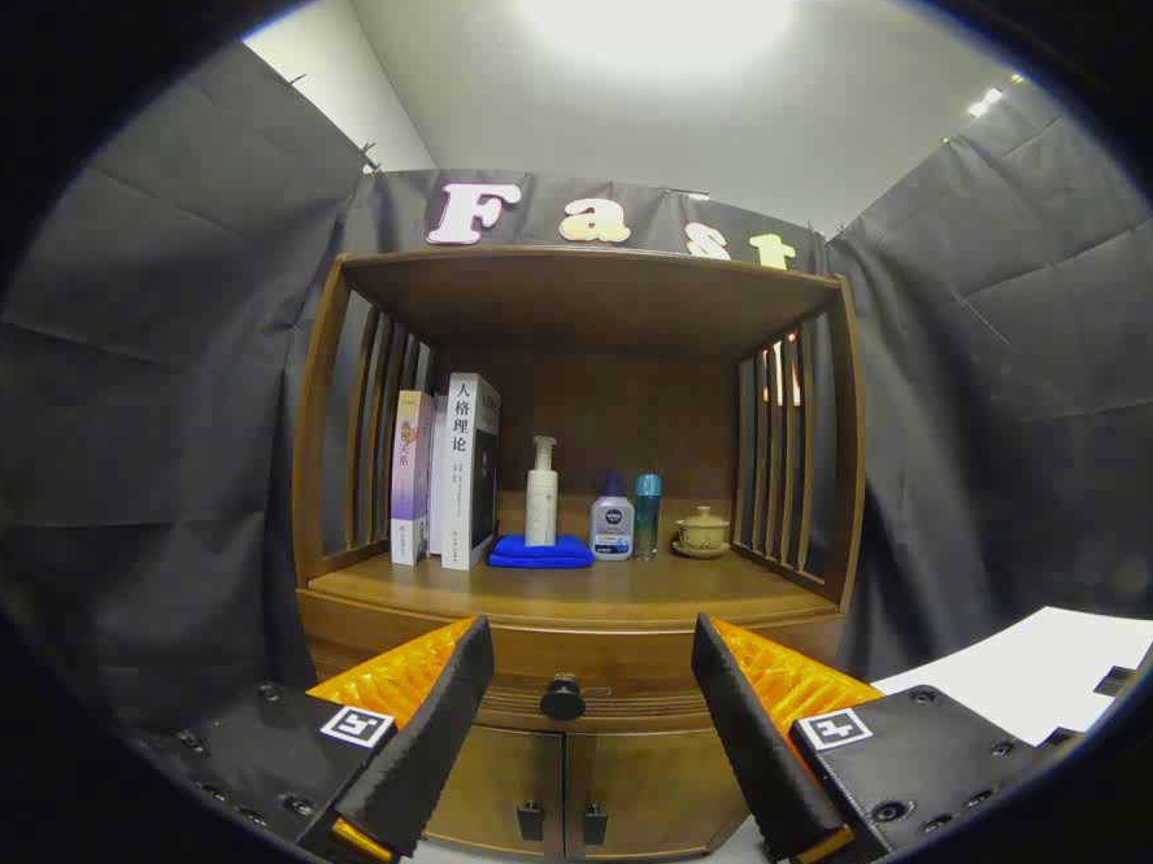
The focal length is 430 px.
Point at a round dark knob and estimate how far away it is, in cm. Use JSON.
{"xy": [564, 705], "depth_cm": 28.3}
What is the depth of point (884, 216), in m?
1.070
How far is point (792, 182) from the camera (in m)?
1.638
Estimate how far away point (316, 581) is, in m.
0.337
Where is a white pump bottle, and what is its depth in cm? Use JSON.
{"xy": [540, 478], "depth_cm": 58.8}
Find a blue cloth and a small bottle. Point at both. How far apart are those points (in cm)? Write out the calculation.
Blue cloth: pixel (564, 555), depth ~ 52.9 cm
Small bottle: pixel (651, 487), depth ~ 59.8 cm
Difference in the image plane ~ 15.2 cm
Depth difference = 59.8 - 52.9 = 6.9 cm
Distance = sqrt(difference in the image plane**2 + depth difference**2) = sqrt(15.2**2 + 6.9**2) = 16.7 cm
